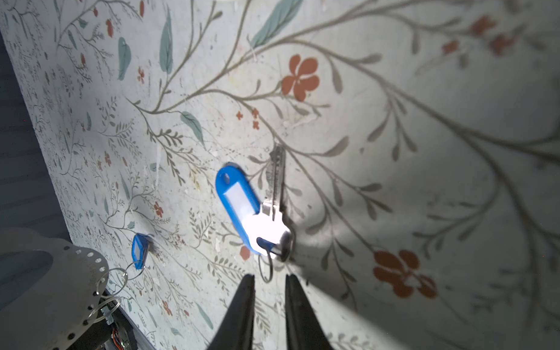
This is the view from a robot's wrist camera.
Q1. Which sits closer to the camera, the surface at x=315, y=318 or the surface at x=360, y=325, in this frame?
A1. the surface at x=315, y=318

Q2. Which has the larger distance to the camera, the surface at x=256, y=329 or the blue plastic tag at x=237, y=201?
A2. the surface at x=256, y=329

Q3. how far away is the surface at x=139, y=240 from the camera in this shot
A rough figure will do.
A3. 21 cm

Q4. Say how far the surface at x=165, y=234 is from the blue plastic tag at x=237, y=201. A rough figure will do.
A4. 11 cm

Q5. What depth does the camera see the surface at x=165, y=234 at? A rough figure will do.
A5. 18 cm

